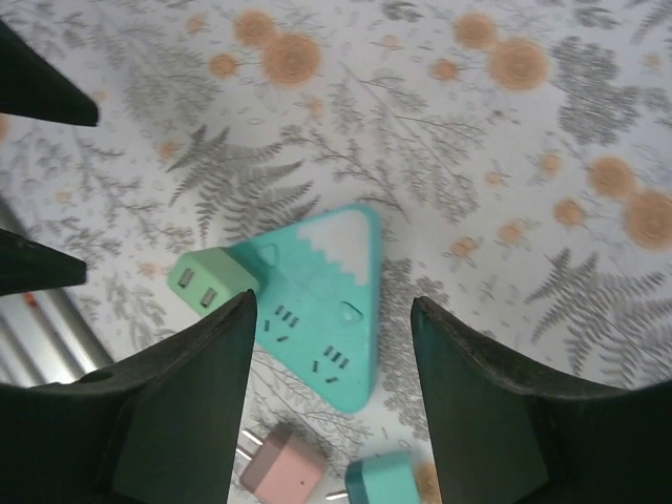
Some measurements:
The image puts the teal cube-shaped plastic plug at (206, 277) at a depth of 9.1 inches.
Centering the tool tip on the teal plastic power strip at (311, 270) calls for a sideways translation of 0.6 inches to the left.
Depth-wise, along the approach, the teal plastic power strip at (311, 270) lies in front of the fingers by 3.2 inches.
The sideways correction needed to align the end effector with the teal cube-shaped plastic plug at (206, 277) is 2.9 inches to the left.
